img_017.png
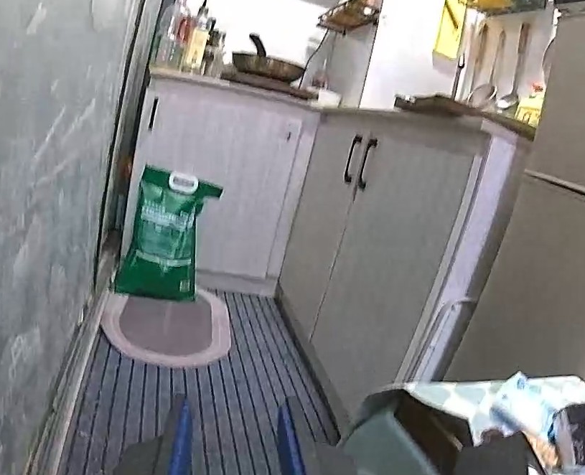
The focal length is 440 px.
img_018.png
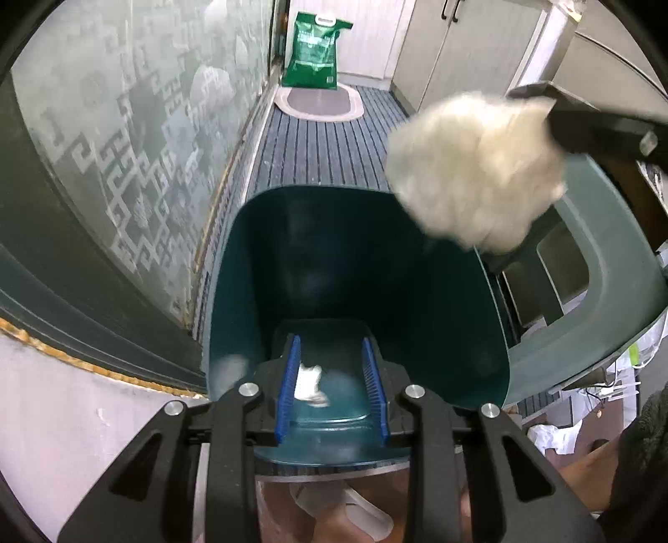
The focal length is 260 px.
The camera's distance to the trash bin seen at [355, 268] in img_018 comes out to 328 millimetres.
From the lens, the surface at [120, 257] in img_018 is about 144 millimetres away.
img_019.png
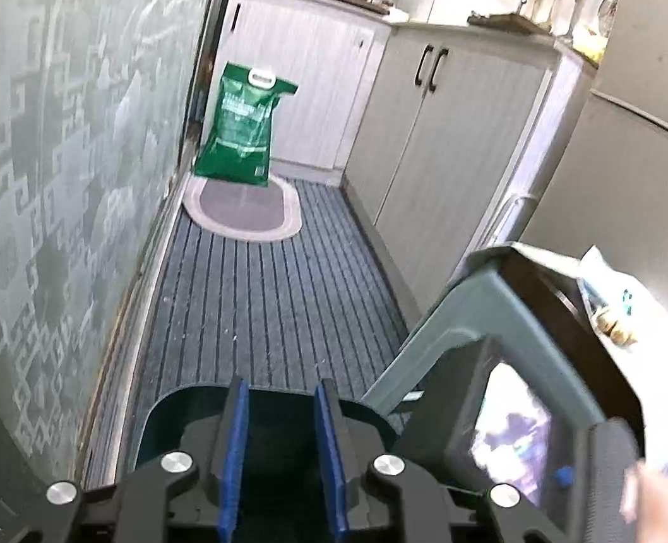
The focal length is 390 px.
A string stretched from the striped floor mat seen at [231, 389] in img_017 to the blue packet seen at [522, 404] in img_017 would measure 805 millimetres.
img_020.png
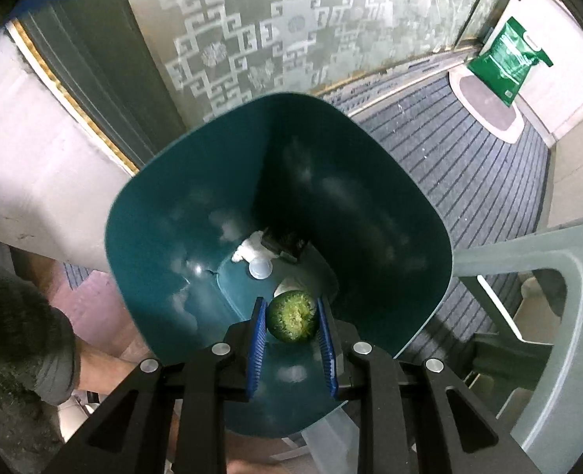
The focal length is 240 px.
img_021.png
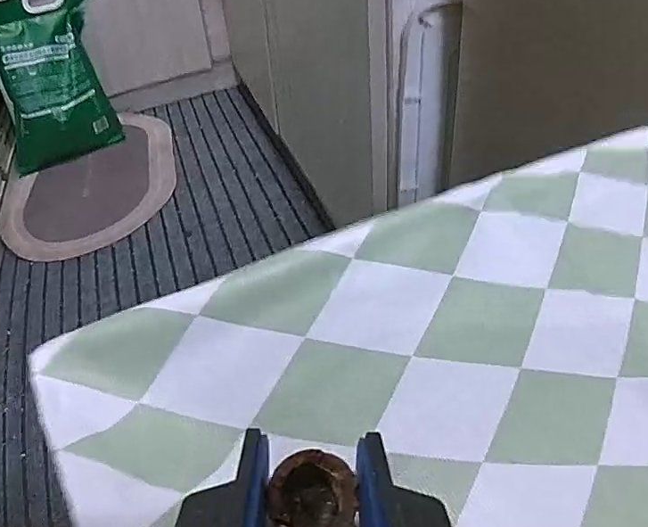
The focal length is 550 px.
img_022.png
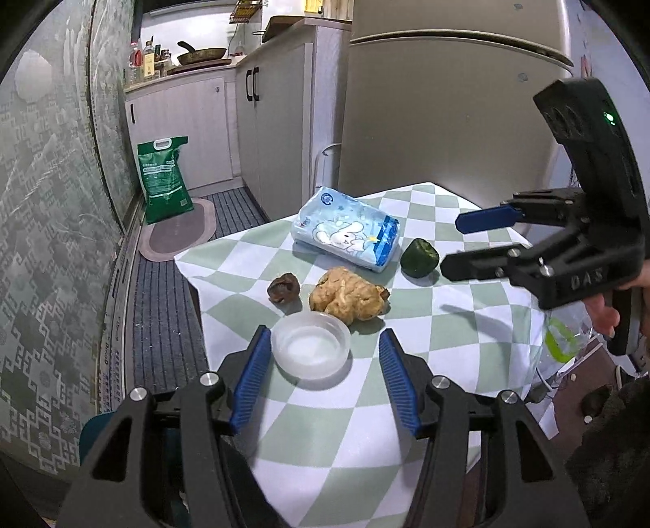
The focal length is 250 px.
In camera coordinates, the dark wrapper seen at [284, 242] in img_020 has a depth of 411 millimetres.
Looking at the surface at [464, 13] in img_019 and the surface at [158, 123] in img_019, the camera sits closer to the surface at [158, 123] in img_019.
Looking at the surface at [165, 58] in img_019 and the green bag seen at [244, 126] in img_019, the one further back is the green bag seen at [244, 126] in img_019.
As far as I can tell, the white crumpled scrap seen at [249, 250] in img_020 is 420 millimetres from the camera.
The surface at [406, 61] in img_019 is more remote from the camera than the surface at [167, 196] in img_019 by 262 millimetres.
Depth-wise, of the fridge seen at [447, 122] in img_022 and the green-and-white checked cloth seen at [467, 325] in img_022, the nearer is the green-and-white checked cloth.
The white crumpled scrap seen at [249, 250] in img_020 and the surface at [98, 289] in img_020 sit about 543 millimetres from each other.
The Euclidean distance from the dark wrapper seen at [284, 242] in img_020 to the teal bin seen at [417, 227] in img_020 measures 258 millimetres.
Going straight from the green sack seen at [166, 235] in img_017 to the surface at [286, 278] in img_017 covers 446 millimetres.
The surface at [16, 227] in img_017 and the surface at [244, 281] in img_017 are 1267 millimetres apart.
